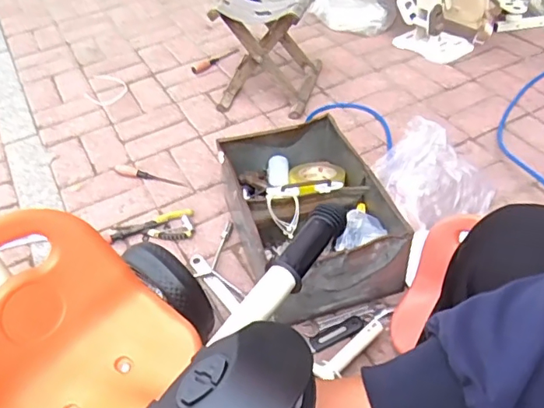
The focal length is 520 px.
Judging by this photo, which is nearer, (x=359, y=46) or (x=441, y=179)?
(x=441, y=179)

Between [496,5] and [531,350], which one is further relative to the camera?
[496,5]

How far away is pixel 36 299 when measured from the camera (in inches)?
22.77

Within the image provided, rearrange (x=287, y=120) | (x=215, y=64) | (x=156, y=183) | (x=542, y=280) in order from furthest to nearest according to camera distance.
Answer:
(x=215, y=64)
(x=287, y=120)
(x=156, y=183)
(x=542, y=280)

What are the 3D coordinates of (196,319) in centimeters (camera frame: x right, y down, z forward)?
(-12.3, 18.8, 84.0)

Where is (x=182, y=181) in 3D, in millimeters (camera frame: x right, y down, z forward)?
(-222, -57, 1278)

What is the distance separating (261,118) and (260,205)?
1.566 feet

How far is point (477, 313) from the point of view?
369 millimetres

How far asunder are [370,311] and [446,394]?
2.118 feet

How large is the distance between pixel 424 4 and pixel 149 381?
1345 millimetres

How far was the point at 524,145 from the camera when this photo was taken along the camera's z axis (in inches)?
49.65

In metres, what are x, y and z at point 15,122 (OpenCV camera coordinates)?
(-0.731, -0.231, 1.456)

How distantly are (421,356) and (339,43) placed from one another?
145.4 cm

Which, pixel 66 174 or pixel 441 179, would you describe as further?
pixel 66 174

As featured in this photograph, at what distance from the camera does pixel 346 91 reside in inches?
59.38

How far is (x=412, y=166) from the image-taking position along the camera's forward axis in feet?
3.716

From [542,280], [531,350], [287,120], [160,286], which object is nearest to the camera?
[531,350]

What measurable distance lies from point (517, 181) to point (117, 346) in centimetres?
98.5

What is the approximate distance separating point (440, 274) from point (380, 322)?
0.138 meters

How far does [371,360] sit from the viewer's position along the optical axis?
0.929 m

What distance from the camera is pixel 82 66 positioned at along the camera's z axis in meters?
1.653

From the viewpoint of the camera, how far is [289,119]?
4.627ft

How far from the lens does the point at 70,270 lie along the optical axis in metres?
0.595
